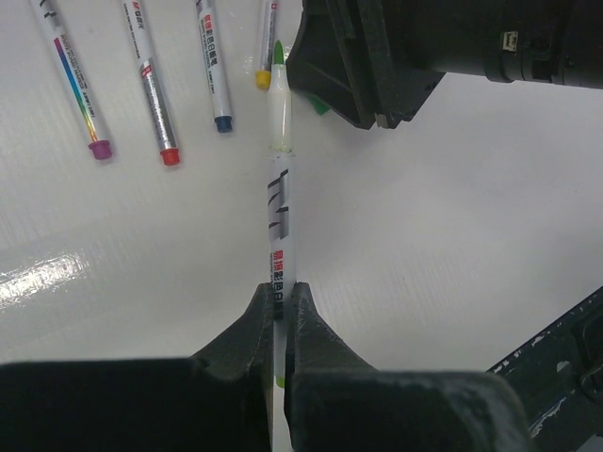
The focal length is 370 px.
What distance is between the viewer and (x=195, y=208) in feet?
0.71

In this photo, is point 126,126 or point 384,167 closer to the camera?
point 126,126

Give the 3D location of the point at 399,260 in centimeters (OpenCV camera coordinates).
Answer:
(6.8, 2.3, 27.0)

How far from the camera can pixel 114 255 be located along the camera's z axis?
19.9 cm

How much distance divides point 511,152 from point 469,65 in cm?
21.8

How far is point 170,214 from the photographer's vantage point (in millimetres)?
211

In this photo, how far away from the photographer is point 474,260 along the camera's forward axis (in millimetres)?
299

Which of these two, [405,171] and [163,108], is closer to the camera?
[163,108]

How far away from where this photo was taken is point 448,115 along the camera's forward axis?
0.29 m

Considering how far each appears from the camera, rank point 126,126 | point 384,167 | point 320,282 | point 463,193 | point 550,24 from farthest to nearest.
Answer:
point 463,193, point 384,167, point 320,282, point 126,126, point 550,24

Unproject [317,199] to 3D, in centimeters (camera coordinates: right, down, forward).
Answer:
(0.7, -2.0, 24.7)

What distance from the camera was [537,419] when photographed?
31.4 cm

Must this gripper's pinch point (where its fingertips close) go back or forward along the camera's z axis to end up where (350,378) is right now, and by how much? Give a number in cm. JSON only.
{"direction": "back", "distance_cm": 11.4}

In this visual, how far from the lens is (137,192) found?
204mm

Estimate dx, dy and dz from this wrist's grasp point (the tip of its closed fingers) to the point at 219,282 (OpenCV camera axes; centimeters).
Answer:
(-4.4, 0.7, 7.2)

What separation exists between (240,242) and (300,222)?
4.1 centimetres

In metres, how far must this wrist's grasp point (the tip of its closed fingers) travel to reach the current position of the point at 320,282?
0.10

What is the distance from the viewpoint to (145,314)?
8.02 inches

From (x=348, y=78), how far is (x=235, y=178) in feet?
0.30

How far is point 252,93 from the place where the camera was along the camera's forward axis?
23.2 cm

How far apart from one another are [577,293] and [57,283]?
1.393ft

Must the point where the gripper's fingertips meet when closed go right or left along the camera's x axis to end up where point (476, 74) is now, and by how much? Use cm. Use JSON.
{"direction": "right", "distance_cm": 7.5}

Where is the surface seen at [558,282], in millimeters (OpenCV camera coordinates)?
(236, 49, 339)

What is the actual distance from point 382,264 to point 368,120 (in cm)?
11.3

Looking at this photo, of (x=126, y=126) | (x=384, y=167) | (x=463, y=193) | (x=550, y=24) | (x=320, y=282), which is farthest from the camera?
(x=463, y=193)

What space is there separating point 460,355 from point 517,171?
169 mm

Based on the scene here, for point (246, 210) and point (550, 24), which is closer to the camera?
point (550, 24)
